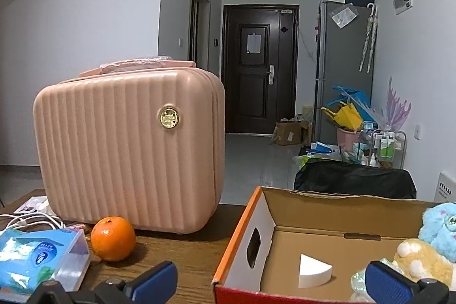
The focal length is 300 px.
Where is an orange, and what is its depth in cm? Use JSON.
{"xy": [113, 239], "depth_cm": 33.2}
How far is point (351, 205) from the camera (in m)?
0.42
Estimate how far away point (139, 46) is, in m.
2.23
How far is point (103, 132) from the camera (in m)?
0.35
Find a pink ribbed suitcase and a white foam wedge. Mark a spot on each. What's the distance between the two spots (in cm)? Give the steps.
Pink ribbed suitcase: at (128, 152), depth ≈ 36.1 cm
White foam wedge: at (313, 271), depth ≈ 32.8 cm
Gap across the image ≈ 27.9 cm
Depth gap = 36.1 - 32.8 = 3.3 cm
Total distance = √(gap across the image² + depth gap²) = √(27.9² + 3.3²) = 28.1 cm
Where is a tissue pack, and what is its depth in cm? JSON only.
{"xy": [25, 263], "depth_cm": 23.7}
